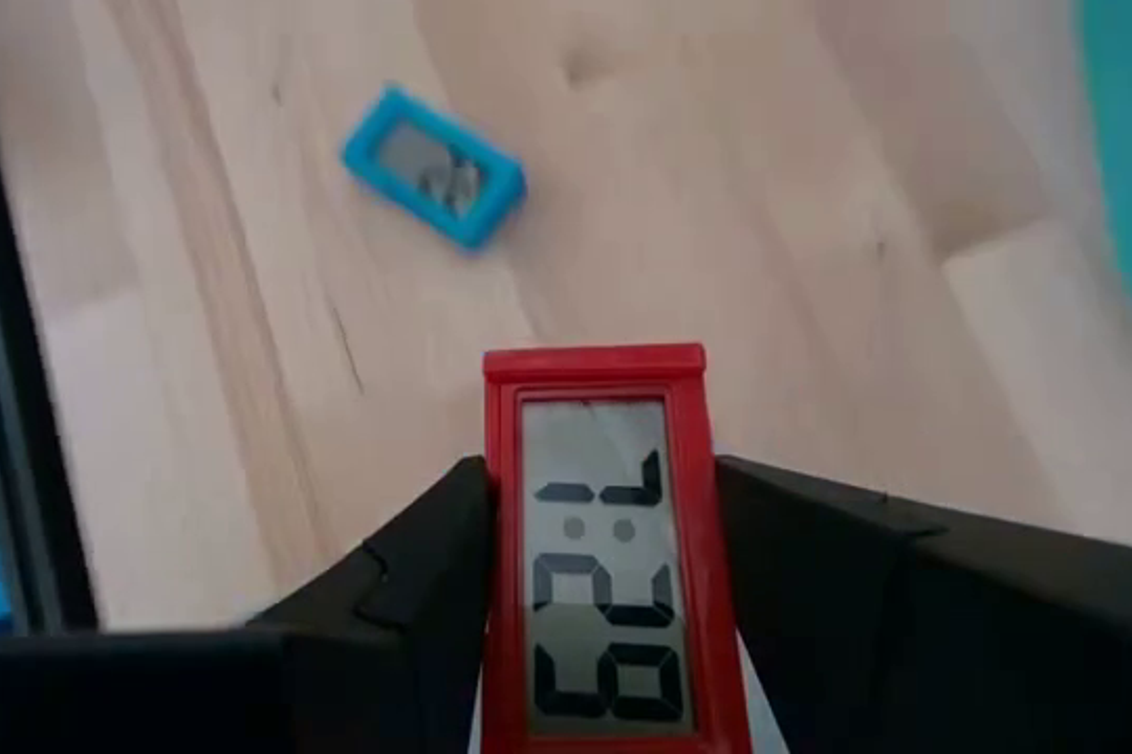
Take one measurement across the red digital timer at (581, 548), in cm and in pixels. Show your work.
Real size ≈ 3.1 cm
Endpoints: (497, 548), (724, 548)
Size in the image = 724 − 497 = 227 px
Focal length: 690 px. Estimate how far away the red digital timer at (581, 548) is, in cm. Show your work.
Depth = focal length × real size ÷ size in the image = 690 × 3.1 ÷ 227 = 9.4 cm
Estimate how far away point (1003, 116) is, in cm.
24.3
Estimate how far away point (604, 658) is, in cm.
8.7
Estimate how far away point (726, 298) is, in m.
0.24
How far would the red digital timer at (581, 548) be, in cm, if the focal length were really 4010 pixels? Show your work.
Depth = focal length × real size ÷ size in the image = 4010 × 3.1 ÷ 227 = 54.8 cm
